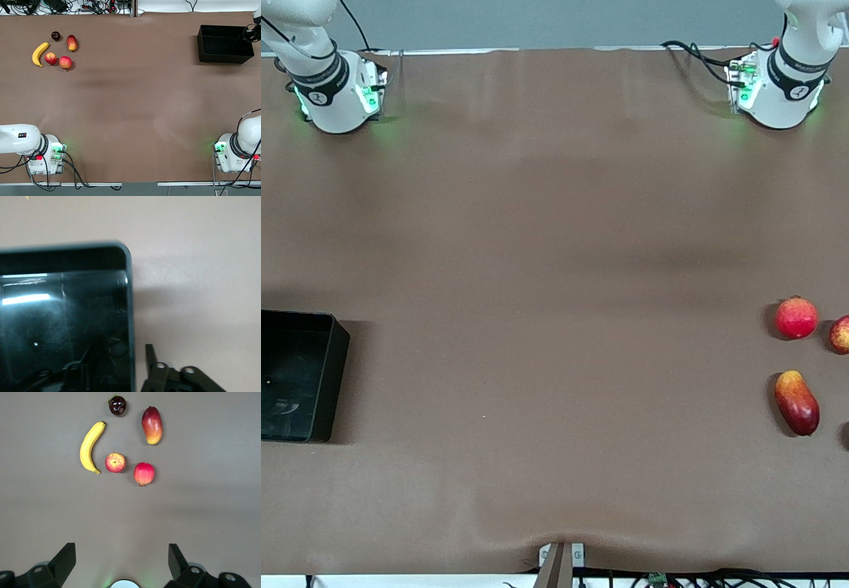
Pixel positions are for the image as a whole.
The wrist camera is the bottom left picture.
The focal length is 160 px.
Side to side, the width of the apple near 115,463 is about 7 centimeters.
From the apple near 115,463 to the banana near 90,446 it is 12 centimeters.
